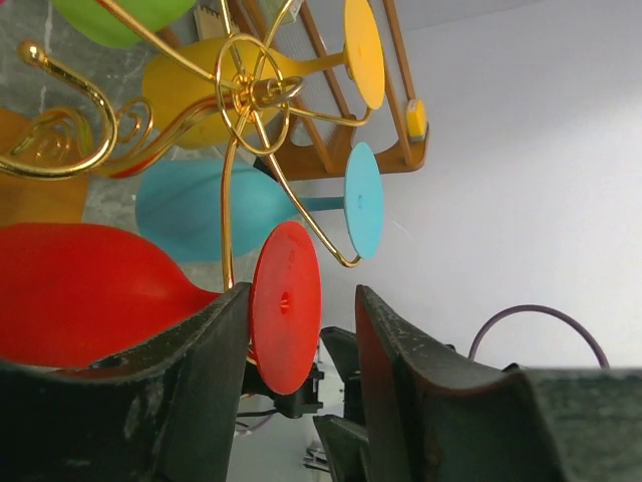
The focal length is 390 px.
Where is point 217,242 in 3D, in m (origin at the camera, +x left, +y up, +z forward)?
(0.072, 0.001, 0.276)

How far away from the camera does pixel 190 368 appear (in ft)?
0.265

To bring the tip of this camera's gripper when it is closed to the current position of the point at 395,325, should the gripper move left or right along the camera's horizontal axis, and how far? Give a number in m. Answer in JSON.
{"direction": "right", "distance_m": 0.018}

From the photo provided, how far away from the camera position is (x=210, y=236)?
273 millimetres

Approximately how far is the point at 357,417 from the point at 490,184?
656 millimetres

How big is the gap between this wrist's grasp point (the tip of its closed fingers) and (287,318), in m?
0.031

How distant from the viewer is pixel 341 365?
0.321 meters

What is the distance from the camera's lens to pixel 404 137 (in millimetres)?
559

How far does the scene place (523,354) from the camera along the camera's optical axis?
0.784 metres

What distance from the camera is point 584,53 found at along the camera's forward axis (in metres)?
0.763

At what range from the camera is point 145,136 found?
22.5 centimetres

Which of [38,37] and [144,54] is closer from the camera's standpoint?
[38,37]

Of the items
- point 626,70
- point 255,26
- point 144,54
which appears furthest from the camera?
point 626,70

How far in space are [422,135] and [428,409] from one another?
59.0cm

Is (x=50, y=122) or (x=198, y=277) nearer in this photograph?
(x=50, y=122)

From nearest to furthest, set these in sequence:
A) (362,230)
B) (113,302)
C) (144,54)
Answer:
(113,302), (362,230), (144,54)

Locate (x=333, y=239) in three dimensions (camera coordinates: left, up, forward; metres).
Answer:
(-0.033, 0.010, 0.962)

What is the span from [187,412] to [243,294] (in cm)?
5.7

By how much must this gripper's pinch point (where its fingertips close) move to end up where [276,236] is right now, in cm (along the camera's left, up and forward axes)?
(1.9, 2.2, 1.5)

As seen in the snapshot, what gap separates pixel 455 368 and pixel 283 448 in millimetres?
865

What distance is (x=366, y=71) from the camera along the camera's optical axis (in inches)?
10.27

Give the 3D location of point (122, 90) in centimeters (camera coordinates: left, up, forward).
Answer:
(24.3, 18.8, 47.9)

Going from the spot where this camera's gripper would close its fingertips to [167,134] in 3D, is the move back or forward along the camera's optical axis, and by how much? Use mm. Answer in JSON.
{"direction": "forward", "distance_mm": 59}

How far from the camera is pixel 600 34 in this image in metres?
0.753

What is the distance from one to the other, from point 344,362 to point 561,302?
2.087ft

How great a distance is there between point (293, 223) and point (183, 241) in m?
0.133

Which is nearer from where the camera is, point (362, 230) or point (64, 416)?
point (64, 416)
